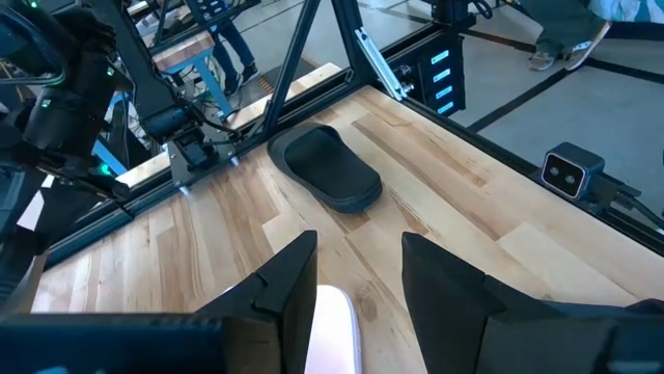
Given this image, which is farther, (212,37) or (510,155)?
(212,37)

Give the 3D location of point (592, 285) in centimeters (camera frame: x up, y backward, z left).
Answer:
(-8.8, -30.8, -24.0)

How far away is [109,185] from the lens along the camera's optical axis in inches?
14.07

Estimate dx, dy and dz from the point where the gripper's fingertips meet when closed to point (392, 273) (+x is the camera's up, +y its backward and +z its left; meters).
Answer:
(-0.075, -0.270, -0.056)

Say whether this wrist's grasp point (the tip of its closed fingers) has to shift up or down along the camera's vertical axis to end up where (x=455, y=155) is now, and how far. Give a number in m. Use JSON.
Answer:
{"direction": "up", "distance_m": 0.068}

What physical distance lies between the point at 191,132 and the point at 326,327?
0.423 m

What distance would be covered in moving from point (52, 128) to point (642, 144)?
194.9 cm

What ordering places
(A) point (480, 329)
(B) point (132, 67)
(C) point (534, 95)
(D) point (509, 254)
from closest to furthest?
(A) point (480, 329) < (D) point (509, 254) < (B) point (132, 67) < (C) point (534, 95)

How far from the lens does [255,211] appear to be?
0.528 m

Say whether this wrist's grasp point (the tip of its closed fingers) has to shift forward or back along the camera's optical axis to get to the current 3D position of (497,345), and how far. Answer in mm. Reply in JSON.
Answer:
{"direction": "back", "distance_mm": 54}

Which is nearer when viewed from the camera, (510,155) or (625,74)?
(510,155)

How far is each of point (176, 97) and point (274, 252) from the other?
311 mm

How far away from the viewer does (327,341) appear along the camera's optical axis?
0.345 meters

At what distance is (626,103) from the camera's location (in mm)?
1623

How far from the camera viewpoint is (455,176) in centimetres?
45.0

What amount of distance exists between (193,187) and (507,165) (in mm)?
530

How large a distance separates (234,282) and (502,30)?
2.795 meters

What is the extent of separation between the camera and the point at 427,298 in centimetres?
8.3

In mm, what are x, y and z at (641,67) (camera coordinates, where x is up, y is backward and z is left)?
(650, -1759, -1626)

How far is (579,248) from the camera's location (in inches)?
13.15

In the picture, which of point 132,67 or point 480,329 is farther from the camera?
point 132,67

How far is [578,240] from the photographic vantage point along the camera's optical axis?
340mm

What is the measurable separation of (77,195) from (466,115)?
1949 mm

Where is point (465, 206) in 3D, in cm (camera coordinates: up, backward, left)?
(-2.0, -41.3, -16.1)

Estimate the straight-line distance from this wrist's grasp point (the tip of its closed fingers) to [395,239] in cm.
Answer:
31.1

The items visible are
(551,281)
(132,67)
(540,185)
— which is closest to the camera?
(551,281)

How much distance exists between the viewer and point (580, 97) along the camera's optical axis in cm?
175.0
